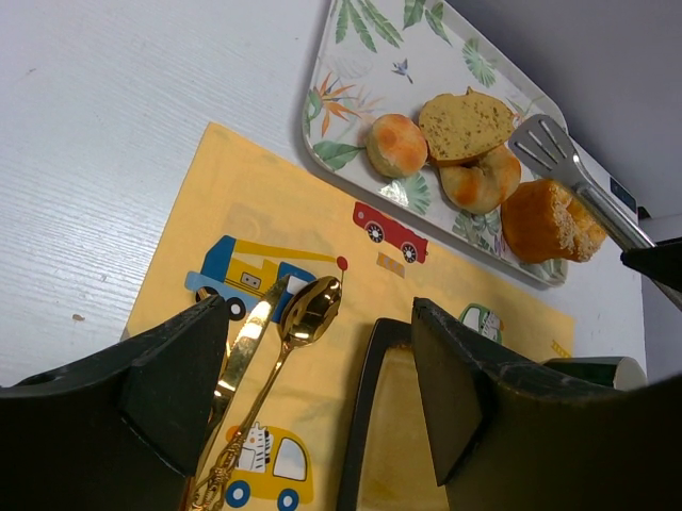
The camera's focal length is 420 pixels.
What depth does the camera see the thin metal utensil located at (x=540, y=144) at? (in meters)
0.391 m
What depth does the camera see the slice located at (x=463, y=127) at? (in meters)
0.455 m
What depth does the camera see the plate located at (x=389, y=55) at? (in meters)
0.472 m
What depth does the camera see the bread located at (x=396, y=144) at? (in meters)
0.403 m
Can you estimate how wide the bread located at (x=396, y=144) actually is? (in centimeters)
6.3 cm
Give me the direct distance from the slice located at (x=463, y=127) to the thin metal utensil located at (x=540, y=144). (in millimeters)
91 mm
